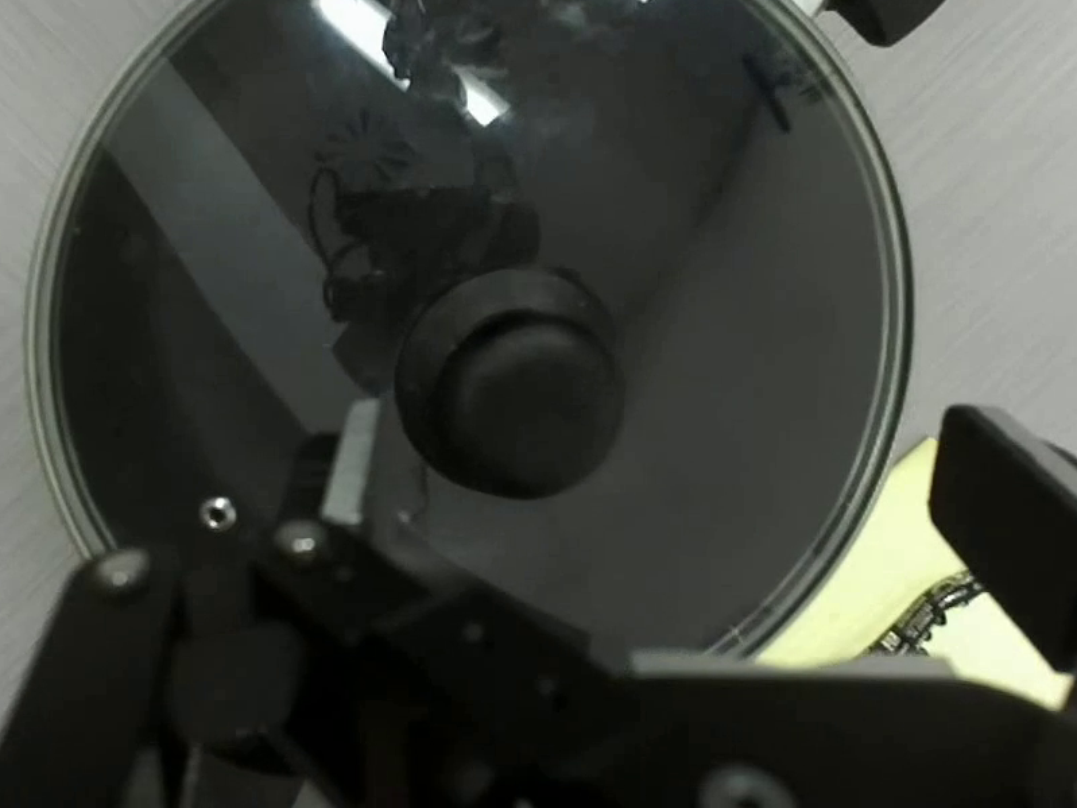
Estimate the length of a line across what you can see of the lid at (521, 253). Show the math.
Real size ~ 23.4 cm
Edge pixels: (66, 176), (907, 320)
Apparent size = sqrt((907 - 66)**2 + (320 - 176)**2) = 853 px
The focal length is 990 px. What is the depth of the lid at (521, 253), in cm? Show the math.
Distance from the camera = focal length * real size / apparent size = 990 * 23.4 / 853 = 27.2 cm
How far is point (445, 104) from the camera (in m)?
0.26
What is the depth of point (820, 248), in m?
0.28
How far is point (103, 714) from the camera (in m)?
0.09
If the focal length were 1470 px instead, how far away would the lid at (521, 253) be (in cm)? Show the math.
Distance from the camera = focal length * real size / apparent size = 1470 * 23.4 / 853 = 40.3 cm
